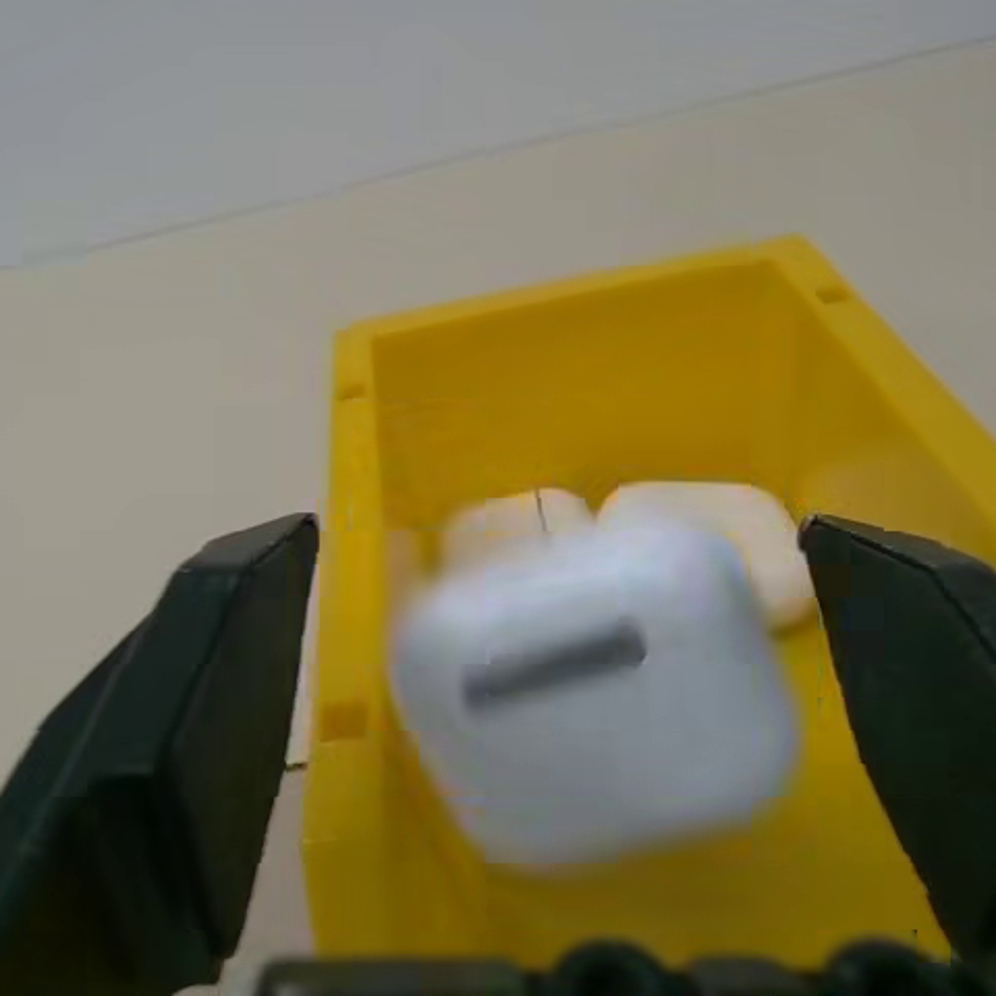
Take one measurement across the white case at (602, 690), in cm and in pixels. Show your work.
Physical span ≈ 5.4 cm
Edges: (420, 756), (767, 631)
Span in pixels = √((767 - 420)² + (756 - 631)²) = 369 px
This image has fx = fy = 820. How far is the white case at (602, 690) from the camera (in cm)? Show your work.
Depth = focal length · physical span / span in pixels = 820 · 5.4 / 369 = 12.0 cm
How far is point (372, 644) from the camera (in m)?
0.131
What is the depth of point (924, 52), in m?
0.469
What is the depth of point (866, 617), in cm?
8.8
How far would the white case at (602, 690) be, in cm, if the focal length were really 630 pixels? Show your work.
Depth = focal length · physical span / span in pixels = 630 · 5.4 / 369 = 9.2 cm
